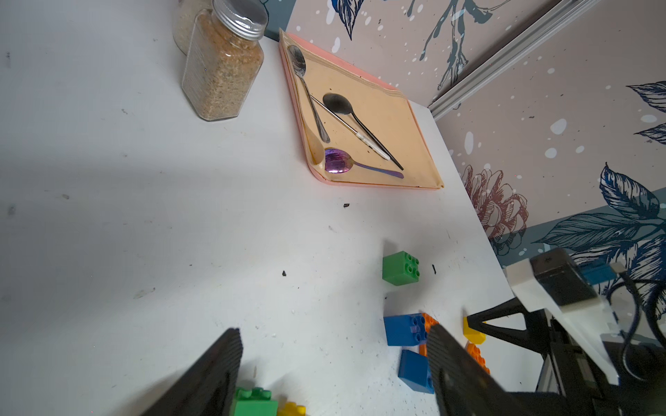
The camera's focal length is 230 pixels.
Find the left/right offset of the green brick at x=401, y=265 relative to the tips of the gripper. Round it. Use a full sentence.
The lateral offset of the green brick at x=401, y=265 from the gripper fingertips is 9 cm right.

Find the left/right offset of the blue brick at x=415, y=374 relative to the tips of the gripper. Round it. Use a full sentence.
The lateral offset of the blue brick at x=415, y=374 from the gripper fingertips is 10 cm right.

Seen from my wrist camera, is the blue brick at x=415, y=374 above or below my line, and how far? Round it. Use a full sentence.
To line the gripper up with the blue brick at x=415, y=374 in its own frame, it must move 21 cm down.

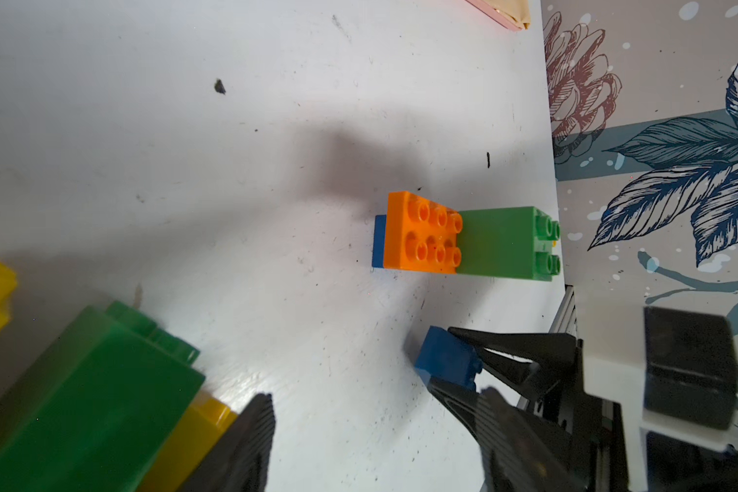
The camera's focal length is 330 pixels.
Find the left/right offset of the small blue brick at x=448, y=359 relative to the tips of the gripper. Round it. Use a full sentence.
The lateral offset of the small blue brick at x=448, y=359 from the gripper fingertips is 5 cm right.

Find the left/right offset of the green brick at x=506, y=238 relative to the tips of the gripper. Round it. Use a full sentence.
The lateral offset of the green brick at x=506, y=238 from the gripper fingertips is 6 cm right.

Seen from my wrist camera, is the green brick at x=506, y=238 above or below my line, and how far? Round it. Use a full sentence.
To line the gripper up with the green brick at x=506, y=238 in its own frame, it must move 1 cm up.

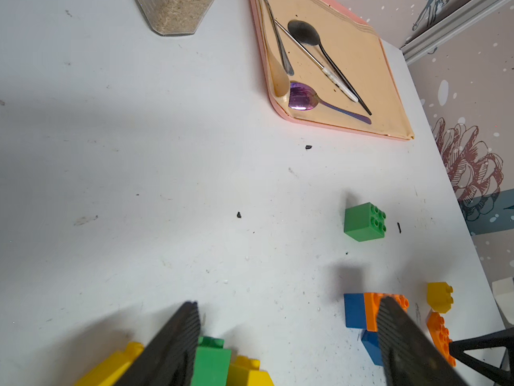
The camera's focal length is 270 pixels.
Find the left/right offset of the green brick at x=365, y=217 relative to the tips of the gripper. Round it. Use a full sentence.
The lateral offset of the green brick at x=365, y=217 from the gripper fingertips is 10 cm right.

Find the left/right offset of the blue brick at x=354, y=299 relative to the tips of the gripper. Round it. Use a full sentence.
The lateral offset of the blue brick at x=354, y=299 from the gripper fingertips is 8 cm right.

